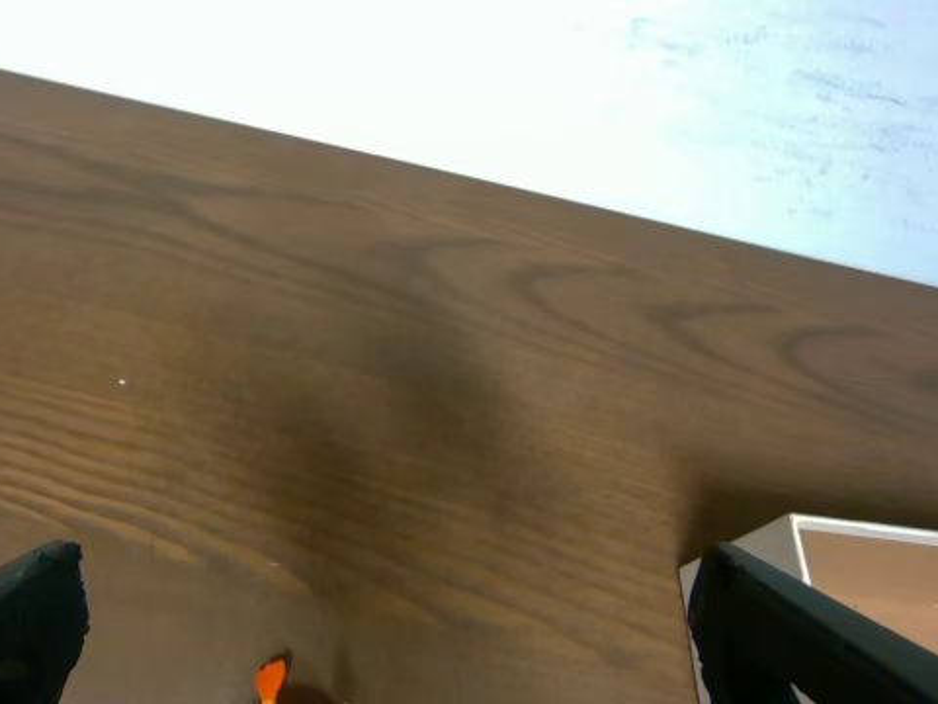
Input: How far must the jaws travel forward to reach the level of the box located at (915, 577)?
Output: Around 17.4 centimetres to go.
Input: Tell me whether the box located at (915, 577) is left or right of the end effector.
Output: I'm going with right.
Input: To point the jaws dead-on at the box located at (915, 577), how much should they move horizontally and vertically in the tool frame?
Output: Shift 28.1 centimetres right and 17.9 centimetres down.
